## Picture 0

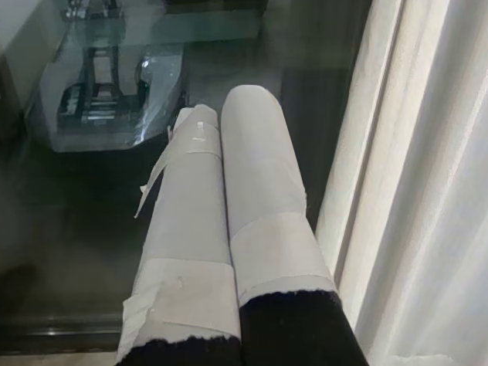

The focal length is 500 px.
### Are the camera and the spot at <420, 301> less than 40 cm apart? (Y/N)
N

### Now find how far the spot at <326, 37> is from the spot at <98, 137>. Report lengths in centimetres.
40.9 cm

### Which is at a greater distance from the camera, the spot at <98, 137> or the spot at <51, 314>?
the spot at <51, 314>

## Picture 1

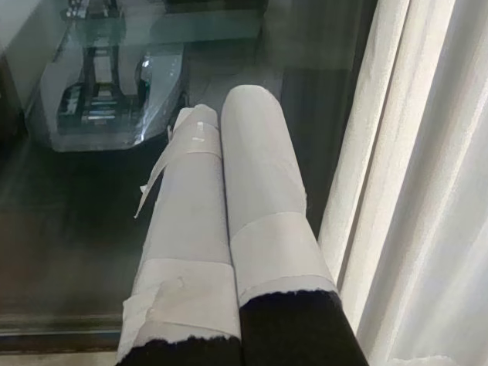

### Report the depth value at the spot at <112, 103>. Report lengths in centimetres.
79.9 cm

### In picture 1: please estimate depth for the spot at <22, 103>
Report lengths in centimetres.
77.9 cm

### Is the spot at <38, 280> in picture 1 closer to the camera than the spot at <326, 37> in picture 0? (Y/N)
N

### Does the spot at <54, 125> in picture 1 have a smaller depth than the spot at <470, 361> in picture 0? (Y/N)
Y

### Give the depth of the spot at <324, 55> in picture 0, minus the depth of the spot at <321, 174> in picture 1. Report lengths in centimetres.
-16.9 cm

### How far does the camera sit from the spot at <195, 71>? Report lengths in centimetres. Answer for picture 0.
77.2 cm

